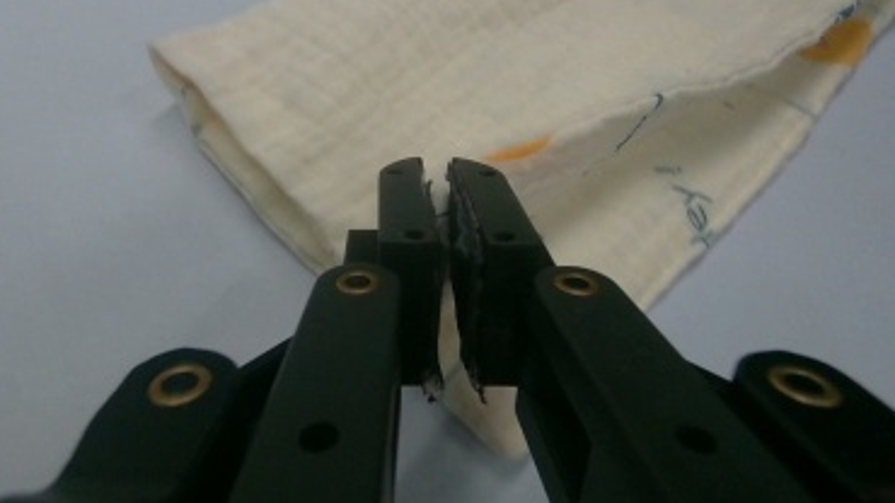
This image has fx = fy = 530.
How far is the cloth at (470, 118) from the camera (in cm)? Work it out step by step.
Physical size ≈ 20.0 cm
Opposite edges: (187, 118), (813, 118)
Apparent size = 813 - 187 = 626 px
Distance = focal length * physical size / apparent size = 530 * 20.0 / 626 = 16.9 cm
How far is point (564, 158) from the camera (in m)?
0.129
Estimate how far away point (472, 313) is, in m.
0.085
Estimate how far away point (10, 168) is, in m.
0.145
